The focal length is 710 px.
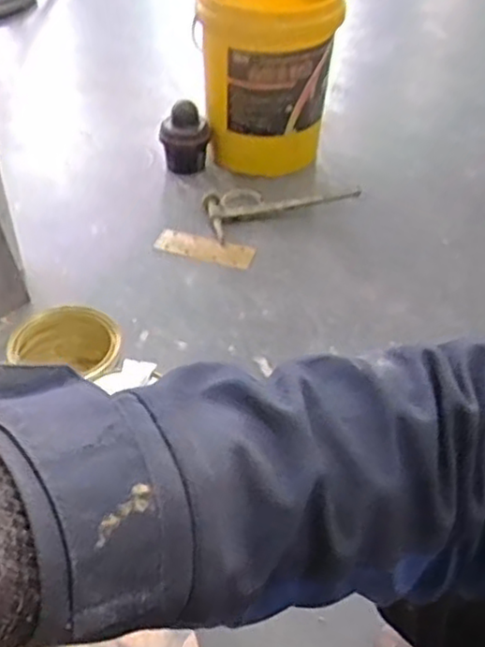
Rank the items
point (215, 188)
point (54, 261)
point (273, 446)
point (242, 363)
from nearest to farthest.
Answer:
1. point (273, 446)
2. point (242, 363)
3. point (54, 261)
4. point (215, 188)

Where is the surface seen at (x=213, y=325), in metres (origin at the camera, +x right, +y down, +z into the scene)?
(-0.050, 0.004, 1.227)

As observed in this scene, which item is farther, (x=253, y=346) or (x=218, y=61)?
(x=218, y=61)

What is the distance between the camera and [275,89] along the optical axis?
1.540 metres

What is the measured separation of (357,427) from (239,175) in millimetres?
1373

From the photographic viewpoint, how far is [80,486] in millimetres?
192

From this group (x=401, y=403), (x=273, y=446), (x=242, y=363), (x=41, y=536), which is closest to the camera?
(x=41, y=536)

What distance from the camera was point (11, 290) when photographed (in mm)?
1263

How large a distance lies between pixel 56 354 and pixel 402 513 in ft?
3.047

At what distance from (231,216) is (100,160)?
345mm

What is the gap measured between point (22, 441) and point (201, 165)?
1.488m

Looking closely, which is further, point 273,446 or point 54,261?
point 54,261

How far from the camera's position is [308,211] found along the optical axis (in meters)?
1.471

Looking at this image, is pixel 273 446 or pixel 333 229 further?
pixel 333 229

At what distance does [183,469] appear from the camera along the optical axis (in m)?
0.217

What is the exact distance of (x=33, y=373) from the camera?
246 millimetres

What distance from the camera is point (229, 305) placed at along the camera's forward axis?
1.296 metres

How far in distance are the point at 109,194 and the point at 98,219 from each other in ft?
0.247

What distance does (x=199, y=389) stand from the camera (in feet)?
0.849

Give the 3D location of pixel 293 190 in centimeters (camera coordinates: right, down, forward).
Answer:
(10.5, -27.4, 151.1)

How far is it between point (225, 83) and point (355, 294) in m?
0.557

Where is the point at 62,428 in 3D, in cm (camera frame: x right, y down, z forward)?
(-5.4, 3.1, 20.7)

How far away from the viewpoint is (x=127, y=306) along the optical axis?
1274 mm
